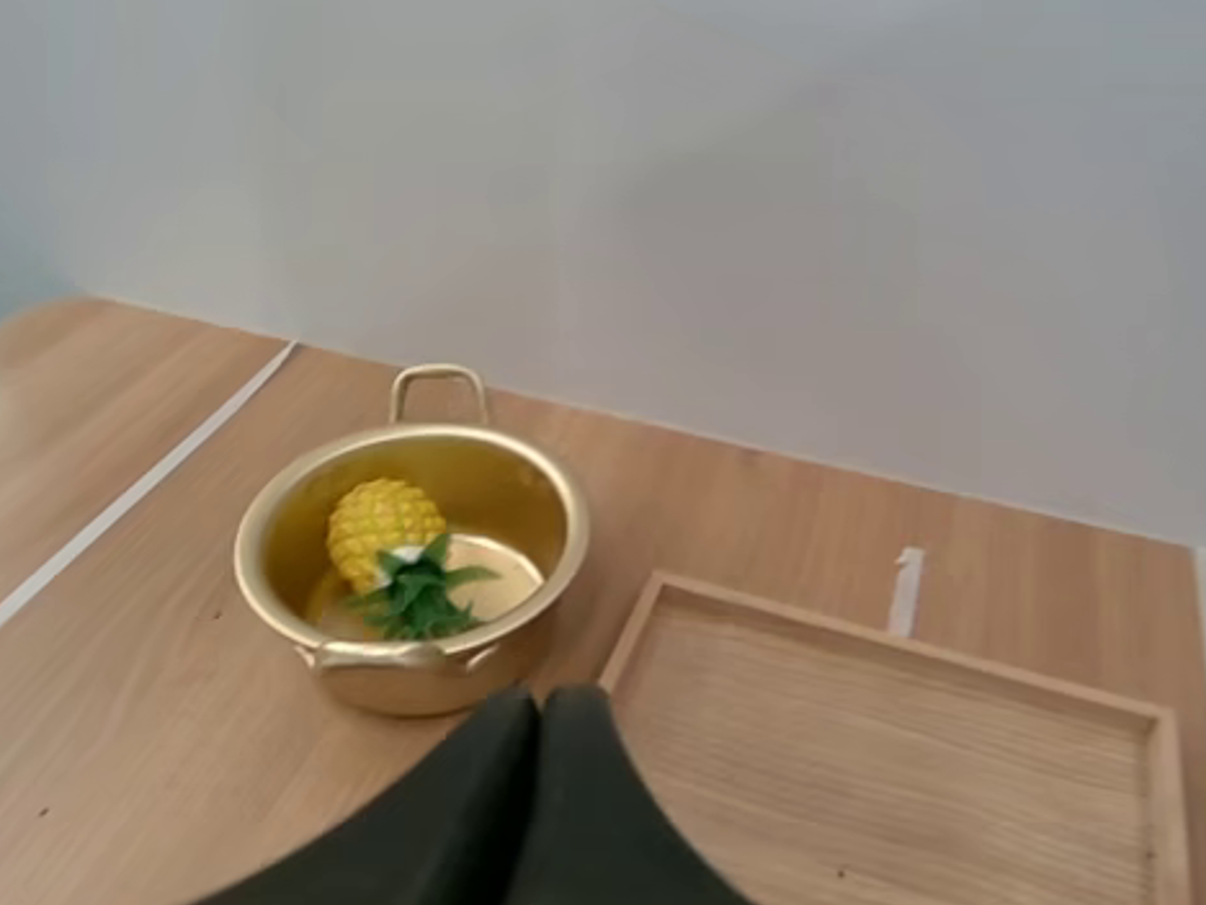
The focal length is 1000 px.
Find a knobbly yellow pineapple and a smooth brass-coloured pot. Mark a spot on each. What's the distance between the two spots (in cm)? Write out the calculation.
Knobbly yellow pineapple: at (385, 514), depth ~ 50.9 cm
Smooth brass-coloured pot: at (506, 496), depth ~ 53.8 cm
Offset in the image plane ~ 5.8 cm
Depth offset = 53.8 - 50.9 = 2.9 cm
Straight-line distance = sqrt(offset in the image plane**2 + depth offset**2) = sqrt(5.8**2 + 2.9**2) = 6.5 cm
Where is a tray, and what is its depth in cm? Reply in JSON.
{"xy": [965, 823], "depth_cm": 45.9}
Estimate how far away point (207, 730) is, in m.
0.523
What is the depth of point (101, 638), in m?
0.566
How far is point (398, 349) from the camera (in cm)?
66.5
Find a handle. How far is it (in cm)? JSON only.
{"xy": [421, 372], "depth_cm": 65.7}
